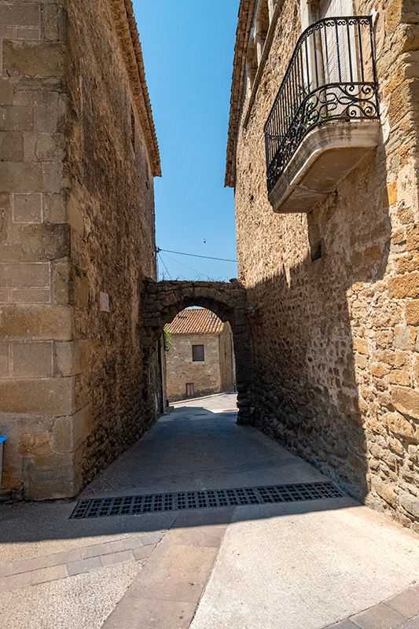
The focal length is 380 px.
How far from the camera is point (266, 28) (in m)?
7.68

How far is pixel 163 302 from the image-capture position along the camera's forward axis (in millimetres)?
9977

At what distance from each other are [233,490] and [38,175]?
397 centimetres

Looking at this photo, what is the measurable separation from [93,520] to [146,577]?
107 centimetres

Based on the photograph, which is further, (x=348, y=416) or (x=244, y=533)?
(x=348, y=416)

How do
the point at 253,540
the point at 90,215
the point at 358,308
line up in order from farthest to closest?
the point at 90,215, the point at 358,308, the point at 253,540

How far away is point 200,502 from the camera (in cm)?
385

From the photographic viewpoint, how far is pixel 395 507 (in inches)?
128

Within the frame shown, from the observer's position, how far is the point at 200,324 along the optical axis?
2723cm

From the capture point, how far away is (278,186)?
4.78 m

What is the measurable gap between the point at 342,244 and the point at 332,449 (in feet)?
7.85

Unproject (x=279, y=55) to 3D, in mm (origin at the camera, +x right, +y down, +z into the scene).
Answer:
(1176, -4354, 6367)

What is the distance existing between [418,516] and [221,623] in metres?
1.80

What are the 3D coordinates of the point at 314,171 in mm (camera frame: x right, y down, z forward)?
(1099, -1489, 3953)

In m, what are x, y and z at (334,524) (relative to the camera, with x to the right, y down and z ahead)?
(1.09, 1.82, 3.29)

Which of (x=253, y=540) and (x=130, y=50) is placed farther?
(x=130, y=50)

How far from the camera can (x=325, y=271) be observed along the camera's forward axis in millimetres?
4727

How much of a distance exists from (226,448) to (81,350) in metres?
3.43

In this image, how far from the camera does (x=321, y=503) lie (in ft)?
12.3

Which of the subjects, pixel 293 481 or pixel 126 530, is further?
pixel 293 481

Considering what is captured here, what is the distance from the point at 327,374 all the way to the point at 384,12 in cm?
367

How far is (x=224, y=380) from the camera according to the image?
2769 cm

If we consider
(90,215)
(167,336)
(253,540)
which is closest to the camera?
(253,540)
